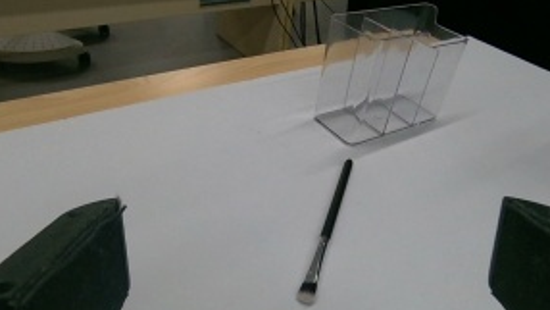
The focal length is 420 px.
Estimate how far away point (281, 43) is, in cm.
176.1
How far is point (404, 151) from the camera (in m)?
0.39
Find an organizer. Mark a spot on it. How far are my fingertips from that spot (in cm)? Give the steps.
Where the fingertips would meet: pixel (301, 219), depth: about 11.4 cm
Organizer: pixel (393, 52), depth: about 33.9 cm
Forward = object depth - fingertip depth = 33.9 - 11.4 = 22.5 cm
Right of the fingertips: about 9.4 cm
Down from the fingertips: about -12.1 cm
Total distance = sqrt(forward^2 + right^2 + down^2) = sqrt(22.5^2 + 9.4^2 + (-12.1)^2) = 27.2 cm
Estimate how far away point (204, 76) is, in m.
0.51
